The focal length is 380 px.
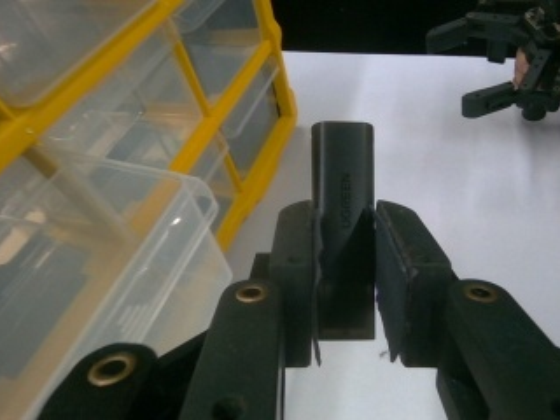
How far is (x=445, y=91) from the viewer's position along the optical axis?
46.2 cm

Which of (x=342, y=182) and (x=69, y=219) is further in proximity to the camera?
(x=69, y=219)

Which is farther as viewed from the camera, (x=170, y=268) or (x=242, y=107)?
(x=242, y=107)

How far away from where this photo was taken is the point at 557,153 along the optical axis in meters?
0.371

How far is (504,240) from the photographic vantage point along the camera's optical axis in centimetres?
32.6

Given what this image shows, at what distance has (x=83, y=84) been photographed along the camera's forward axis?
20.1cm

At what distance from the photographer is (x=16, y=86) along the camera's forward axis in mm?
174

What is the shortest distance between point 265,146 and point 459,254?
0.231 meters

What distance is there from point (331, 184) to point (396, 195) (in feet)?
1.010

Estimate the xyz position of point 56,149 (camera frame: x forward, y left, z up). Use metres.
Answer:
(0.195, 0.109, 0.030)

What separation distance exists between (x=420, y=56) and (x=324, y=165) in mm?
504

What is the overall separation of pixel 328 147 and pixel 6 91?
15.5 centimetres

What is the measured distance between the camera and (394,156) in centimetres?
41.3

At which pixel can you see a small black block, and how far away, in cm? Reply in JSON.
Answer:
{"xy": [343, 191], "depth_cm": 9.3}

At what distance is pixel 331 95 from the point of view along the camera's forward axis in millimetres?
498

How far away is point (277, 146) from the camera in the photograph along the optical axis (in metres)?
0.426

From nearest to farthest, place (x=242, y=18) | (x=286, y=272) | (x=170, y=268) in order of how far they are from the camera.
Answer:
(x=286, y=272)
(x=170, y=268)
(x=242, y=18)

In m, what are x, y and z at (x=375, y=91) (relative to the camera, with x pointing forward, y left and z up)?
(0.487, -0.125, 0.154)
